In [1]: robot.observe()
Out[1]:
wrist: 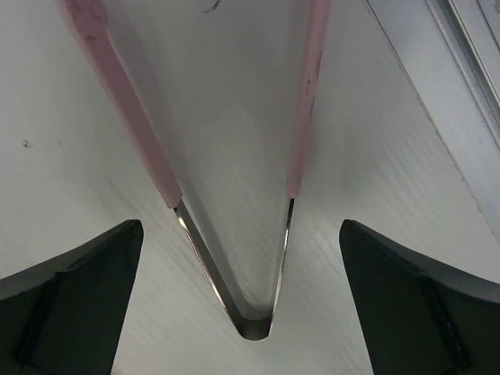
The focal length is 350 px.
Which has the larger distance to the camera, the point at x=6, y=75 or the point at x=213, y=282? the point at x=213, y=282
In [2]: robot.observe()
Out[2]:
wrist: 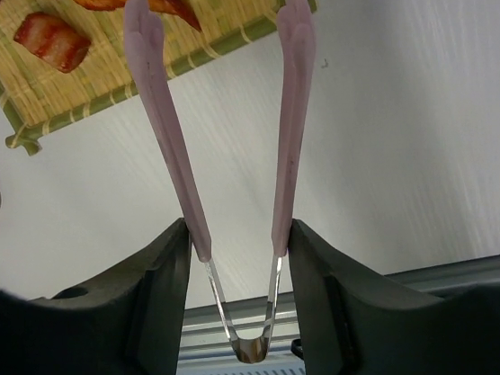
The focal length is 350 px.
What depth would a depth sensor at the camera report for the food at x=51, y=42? 8 inches
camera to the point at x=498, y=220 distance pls 10 inches
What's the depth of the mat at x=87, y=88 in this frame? 9 inches
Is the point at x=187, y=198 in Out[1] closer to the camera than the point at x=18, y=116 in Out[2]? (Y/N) Y
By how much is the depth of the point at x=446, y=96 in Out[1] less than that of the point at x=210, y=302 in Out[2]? 8 inches
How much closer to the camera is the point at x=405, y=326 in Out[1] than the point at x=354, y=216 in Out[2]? 7 inches
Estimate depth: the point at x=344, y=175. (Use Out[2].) 10 inches
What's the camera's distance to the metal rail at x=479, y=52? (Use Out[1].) 6 inches
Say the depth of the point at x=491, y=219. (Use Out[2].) 10 inches
